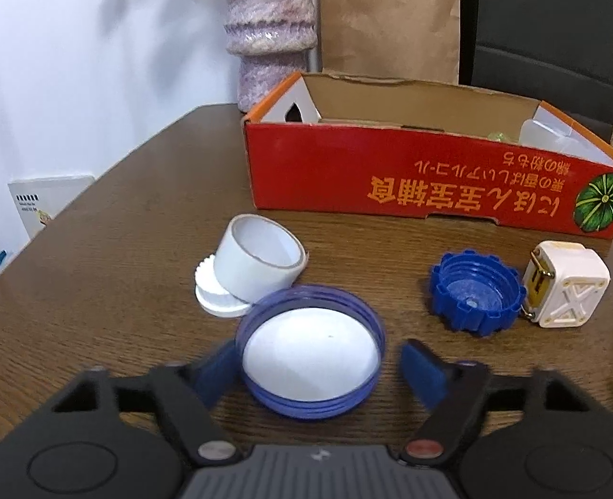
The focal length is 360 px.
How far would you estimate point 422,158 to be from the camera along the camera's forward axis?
0.22m

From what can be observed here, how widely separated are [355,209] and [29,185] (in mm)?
1007

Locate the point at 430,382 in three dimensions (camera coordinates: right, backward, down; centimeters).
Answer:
(4.1, -10.8, 4.4)

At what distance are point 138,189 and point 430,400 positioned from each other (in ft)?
1.02

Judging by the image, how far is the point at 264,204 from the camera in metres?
0.27

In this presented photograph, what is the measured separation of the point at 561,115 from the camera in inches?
12.52

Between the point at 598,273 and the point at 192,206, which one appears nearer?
the point at 598,273

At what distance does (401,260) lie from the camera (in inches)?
8.63

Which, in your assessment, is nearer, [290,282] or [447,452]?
[447,452]

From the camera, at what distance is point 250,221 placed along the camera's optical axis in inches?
7.49

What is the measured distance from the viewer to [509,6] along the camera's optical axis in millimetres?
325

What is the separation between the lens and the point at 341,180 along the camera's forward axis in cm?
24.4

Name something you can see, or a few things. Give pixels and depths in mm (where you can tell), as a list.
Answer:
- blue ridged cap (476, 296)
- shallow purple lid (310, 362): 152 mm
- brown bench (101, 246): 243 mm
- red cardboard box (433, 179): 232 mm
- white plug adapter (565, 291): 149 mm
- small white ridged cap (217, 296): 176 mm

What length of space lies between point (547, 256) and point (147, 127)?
28.29 inches

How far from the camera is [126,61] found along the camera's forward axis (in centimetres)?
56.5

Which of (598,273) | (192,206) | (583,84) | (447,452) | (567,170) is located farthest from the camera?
(583,84)

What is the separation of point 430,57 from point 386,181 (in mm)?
310

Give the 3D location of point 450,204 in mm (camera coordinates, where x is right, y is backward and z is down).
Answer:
(105, -243, -34)
